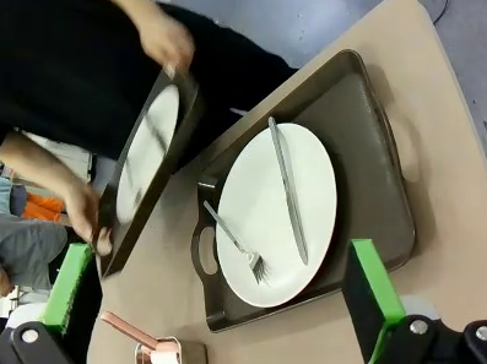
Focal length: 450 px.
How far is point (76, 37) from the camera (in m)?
0.793
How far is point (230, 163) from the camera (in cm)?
74.7
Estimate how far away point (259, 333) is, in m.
0.595
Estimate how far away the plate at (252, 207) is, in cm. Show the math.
Actual span: about 25.3 cm
Edges: (267, 306), (286, 124)
Apparent span = sqrt((286 - 267)^2 + (306 - 124)^2) = 183 px
Distance = focal length * actual span / apparent span = 450 * 25.3 / 183 = 62.2 cm
